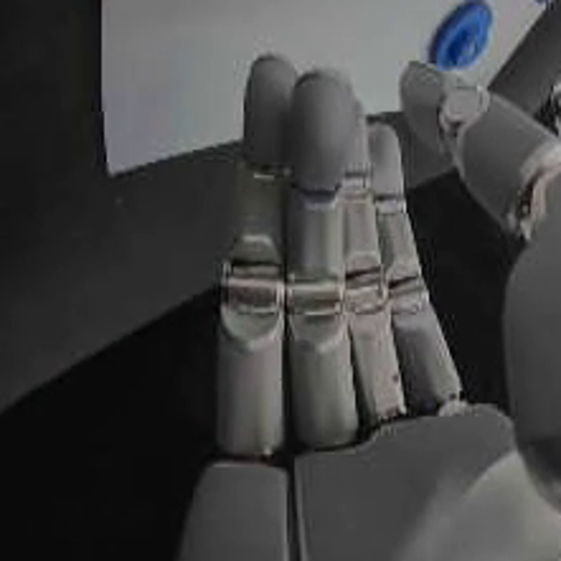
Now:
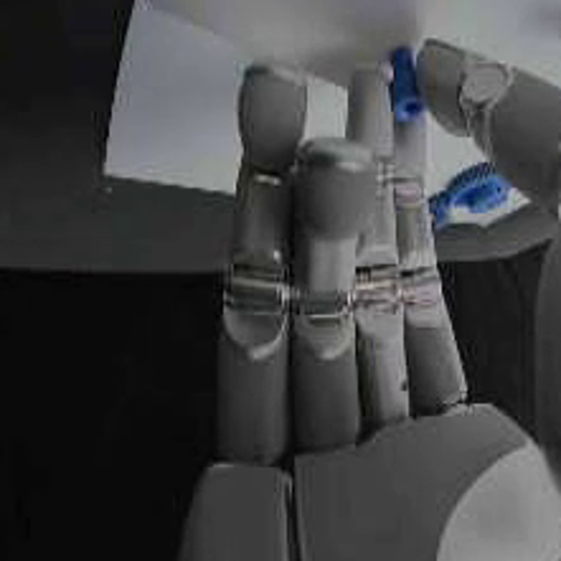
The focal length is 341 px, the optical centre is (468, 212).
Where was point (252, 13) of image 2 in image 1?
out of view
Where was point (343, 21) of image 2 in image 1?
out of view
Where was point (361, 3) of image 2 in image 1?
out of view
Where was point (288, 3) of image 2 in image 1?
out of view
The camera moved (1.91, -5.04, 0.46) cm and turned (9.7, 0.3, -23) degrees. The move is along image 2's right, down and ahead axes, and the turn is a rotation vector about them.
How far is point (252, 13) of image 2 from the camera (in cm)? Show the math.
Match in image 1: out of view, so can't triangulate
Depth ≈ 8.5 cm
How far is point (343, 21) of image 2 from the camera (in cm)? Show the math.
Match in image 1: out of view, so can't triangulate
Depth ≈ 10.3 cm
